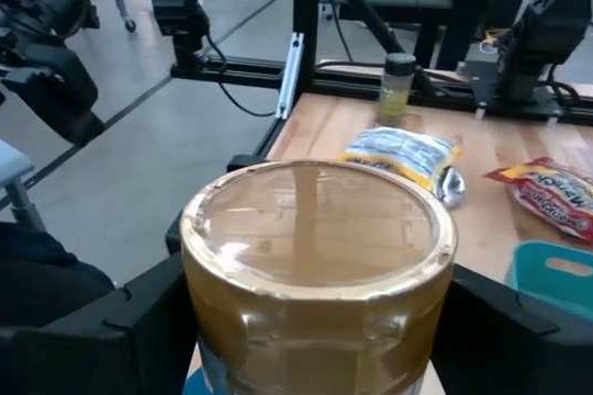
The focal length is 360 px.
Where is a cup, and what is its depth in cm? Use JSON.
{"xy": [315, 273], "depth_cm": 7.6}
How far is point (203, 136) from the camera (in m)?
2.148
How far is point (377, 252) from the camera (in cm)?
8.0
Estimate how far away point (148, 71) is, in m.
2.921
